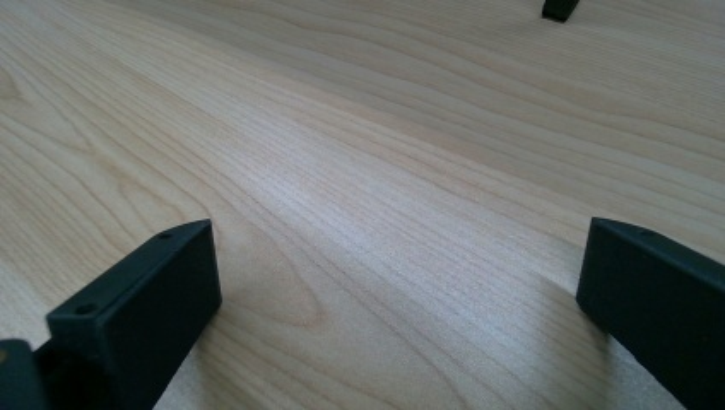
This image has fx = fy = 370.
<question>How long would a straight line from the point at (607, 23) to the point at (505, 388) be?
(A) 6 centimetres (B) 13 centimetres (C) 3 centimetres (D) 26 centimetres</question>
<answer>D</answer>
<question>Tell me which of the point at (607, 23) and the point at (228, 216) is more distant from the lens.
(A) the point at (228, 216) (B) the point at (607, 23)</question>
<answer>B</answer>
<question>What is the direct line distance between the point at (453, 81) and the point at (228, 216)?
(A) 7 centimetres (B) 3 centimetres (C) 14 centimetres (D) 31 centimetres</question>
<answer>C</answer>
<question>please estimate depth for the point at (607, 369)
(A) 12 centimetres (B) 43 centimetres (C) 22 centimetres</question>
<answer>A</answer>
<question>whats closer to the camera the point at (505, 388) or the point at (623, 269)
(A) the point at (623, 269) (B) the point at (505, 388)</question>
<answer>A</answer>
<question>The point at (618, 361) and the point at (453, 81): which one is nearer to the camera?
(A) the point at (618, 361) (B) the point at (453, 81)</question>
<answer>A</answer>
<question>how far is the point at (623, 269) from the point at (618, 361) in real life
(A) 5 centimetres (B) 37 centimetres (C) 19 centimetres (D) 10 centimetres</question>
<answer>A</answer>
